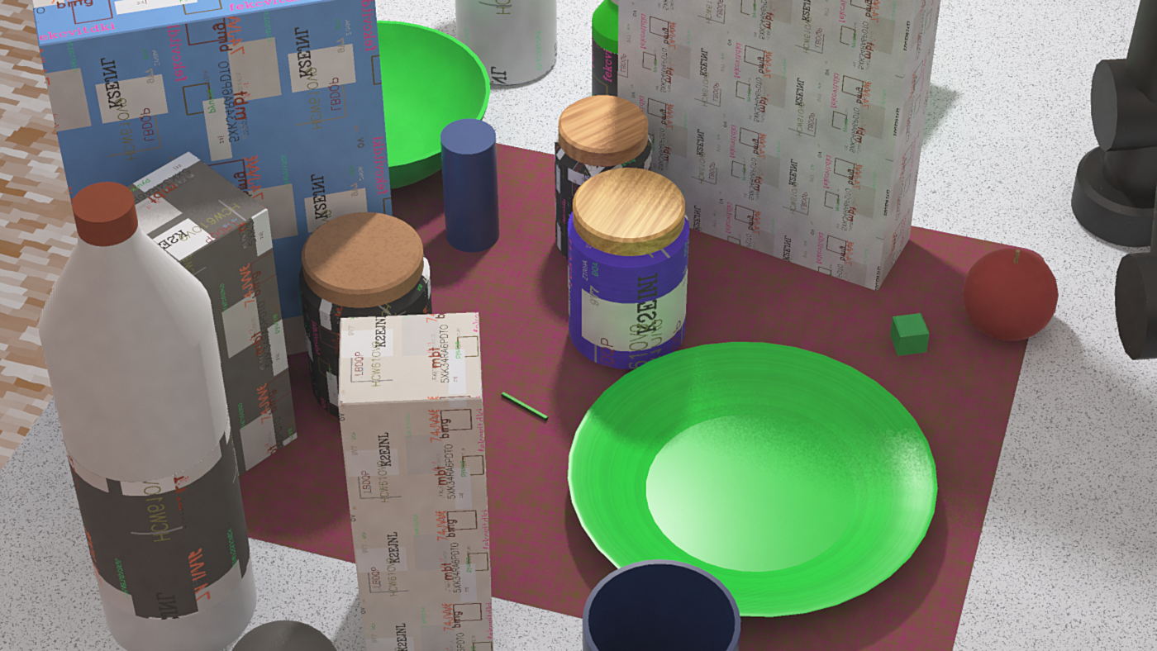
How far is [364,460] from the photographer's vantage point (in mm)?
1198

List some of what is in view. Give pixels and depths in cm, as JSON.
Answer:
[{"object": "cylinder", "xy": [470, 184], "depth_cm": 152.1}, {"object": "plate", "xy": [755, 474], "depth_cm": 141.3}]

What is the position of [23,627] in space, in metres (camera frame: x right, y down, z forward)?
(-0.321, 0.175, 1.335)

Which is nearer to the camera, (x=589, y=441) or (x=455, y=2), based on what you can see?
(x=589, y=441)

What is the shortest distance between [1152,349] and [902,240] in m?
0.297

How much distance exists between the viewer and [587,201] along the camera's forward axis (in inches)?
56.16

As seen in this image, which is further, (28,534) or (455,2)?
(455,2)

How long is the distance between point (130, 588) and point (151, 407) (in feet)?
0.483

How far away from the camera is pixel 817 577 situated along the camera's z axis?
1.347 m

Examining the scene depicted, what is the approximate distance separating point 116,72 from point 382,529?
0.305m

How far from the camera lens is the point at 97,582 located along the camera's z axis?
1315mm

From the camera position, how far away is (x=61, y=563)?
53.93 inches

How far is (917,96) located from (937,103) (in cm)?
22.3

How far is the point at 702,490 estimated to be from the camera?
1.404 meters

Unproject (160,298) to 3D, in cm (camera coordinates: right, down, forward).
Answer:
(-20.9, -1.3, 115.4)

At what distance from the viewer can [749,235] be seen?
1556 mm

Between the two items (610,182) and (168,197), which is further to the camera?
(610,182)

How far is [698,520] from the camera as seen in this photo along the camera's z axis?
1386mm
